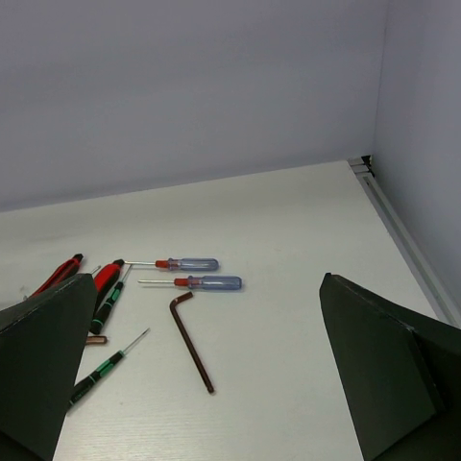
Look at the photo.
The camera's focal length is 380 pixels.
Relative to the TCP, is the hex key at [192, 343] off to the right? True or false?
False.
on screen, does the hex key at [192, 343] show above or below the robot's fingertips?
Below.
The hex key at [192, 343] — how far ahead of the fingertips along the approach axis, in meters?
0.132
